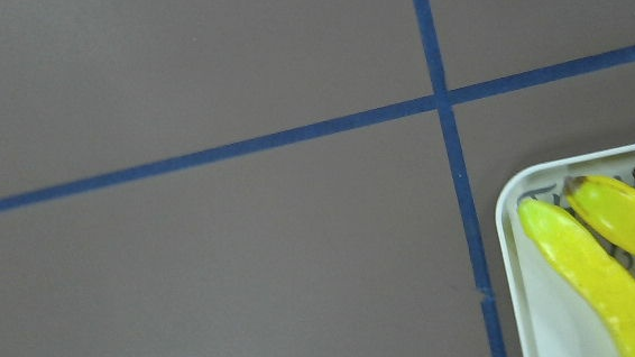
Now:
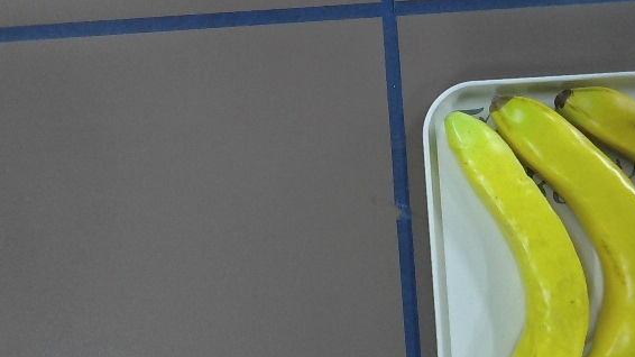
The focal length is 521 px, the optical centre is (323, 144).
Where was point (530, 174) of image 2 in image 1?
[613, 252]
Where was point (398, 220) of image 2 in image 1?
[482, 303]
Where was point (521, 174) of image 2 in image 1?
[604, 260]
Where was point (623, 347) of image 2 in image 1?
out of view
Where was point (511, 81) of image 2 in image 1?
[582, 158]
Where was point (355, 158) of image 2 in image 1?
[431, 251]
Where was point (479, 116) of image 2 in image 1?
[553, 193]
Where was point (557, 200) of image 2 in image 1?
out of view
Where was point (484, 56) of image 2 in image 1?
[549, 131]
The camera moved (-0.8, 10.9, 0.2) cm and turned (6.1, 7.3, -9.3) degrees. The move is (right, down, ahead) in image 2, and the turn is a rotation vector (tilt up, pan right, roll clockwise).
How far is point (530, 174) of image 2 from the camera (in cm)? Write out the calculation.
Match in image 1: (613, 252)
Lens distortion: small
Corrected for the turn = (613, 252) rotated by (-6.1, -7.3, 9.3) degrees = (515, 343)
Shift in y = 343 − 174 = 169 px
Pixels from centre = 343 − 144 = 199 px
Depth = (focal length × move down − pixels from centre × move ahead) ÷ shift = (521 × 10.9 − 199 × 0.2) ÷ 169 = (5678.9 − 39.8) ÷ 169 = 5639.1 ÷ 169 = 33.4 cm
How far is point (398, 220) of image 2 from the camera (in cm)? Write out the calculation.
Match in image 1: (482, 303)
Lens distortion: small
Corrected for the turn = (482, 303) rotated by (-6.1, -7.3, 9.3) degrees = (385, 379)
Shift in y = 379 − 220 = 159 px
Pixels from centre = 379 − 144 = 235 px
Depth = (focal length × move down − pixels from centre × move ahead) ÷ shift = (521 × 10.9 − 235 × 0.2) ÷ 159 = (5678.9 − 47) ÷ 159 = 5631.9 ÷ 159 = 35.4 cm
